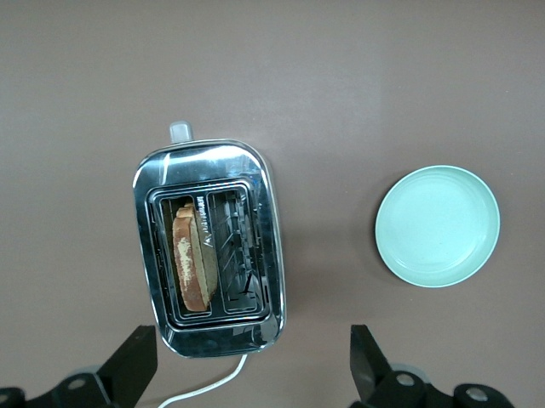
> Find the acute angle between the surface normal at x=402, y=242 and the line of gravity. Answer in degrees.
2
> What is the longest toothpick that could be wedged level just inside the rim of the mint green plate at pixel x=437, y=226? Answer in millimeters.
186
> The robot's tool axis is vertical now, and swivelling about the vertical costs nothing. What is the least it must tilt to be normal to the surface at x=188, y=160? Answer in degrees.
6
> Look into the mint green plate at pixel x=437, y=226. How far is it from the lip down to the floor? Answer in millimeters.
15
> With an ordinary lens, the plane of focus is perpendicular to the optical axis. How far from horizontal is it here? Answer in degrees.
8
